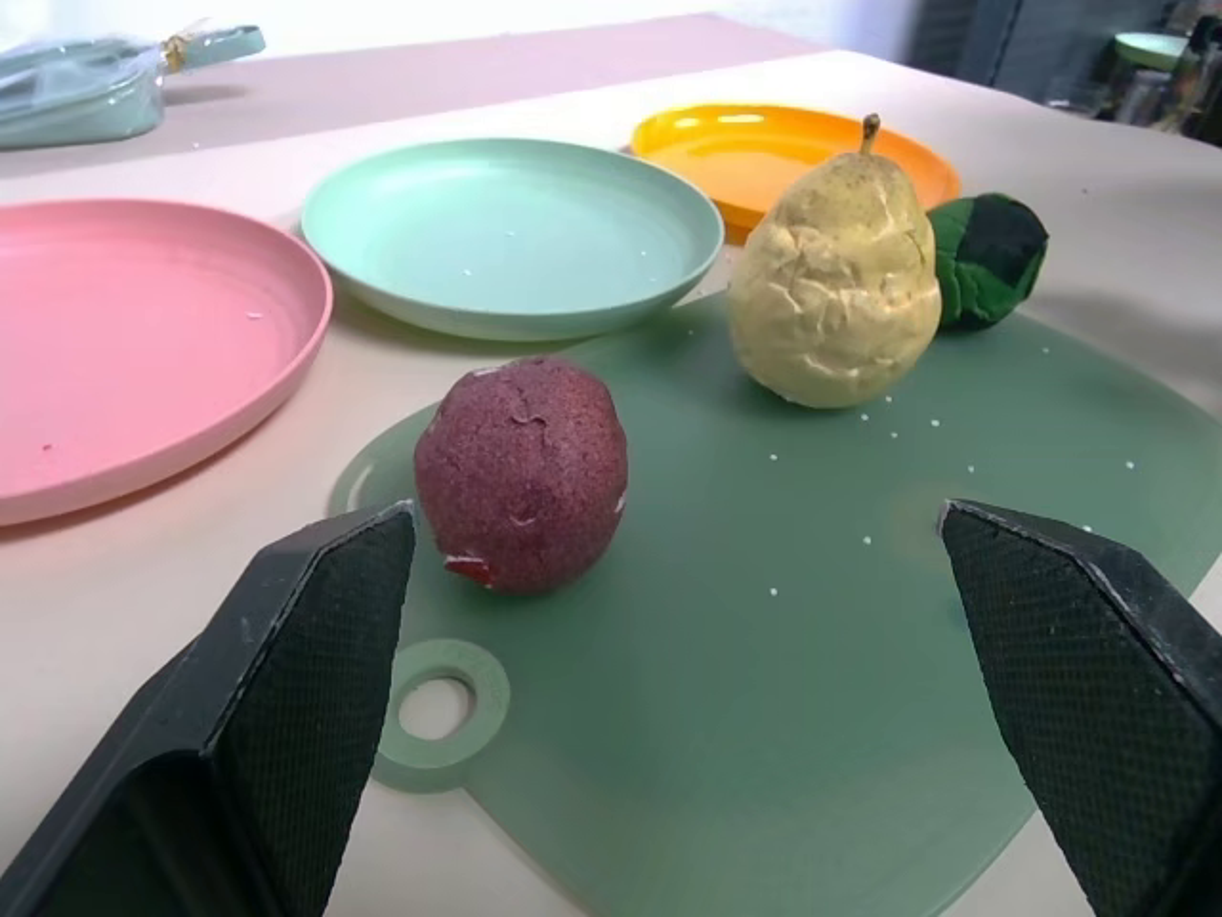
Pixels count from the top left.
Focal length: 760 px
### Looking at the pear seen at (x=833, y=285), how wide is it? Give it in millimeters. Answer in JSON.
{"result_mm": 75}

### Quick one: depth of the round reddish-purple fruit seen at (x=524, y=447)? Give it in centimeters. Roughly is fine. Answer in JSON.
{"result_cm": 18}

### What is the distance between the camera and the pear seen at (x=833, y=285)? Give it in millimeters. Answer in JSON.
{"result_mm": 238}

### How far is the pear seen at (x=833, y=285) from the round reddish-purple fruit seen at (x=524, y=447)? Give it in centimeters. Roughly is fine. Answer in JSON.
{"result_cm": 12}

